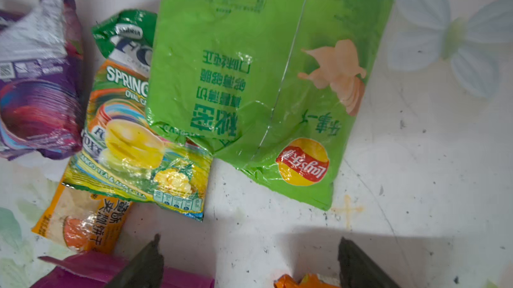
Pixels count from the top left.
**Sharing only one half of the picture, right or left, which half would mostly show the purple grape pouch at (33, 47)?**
Left

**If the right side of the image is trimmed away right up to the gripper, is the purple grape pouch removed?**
No

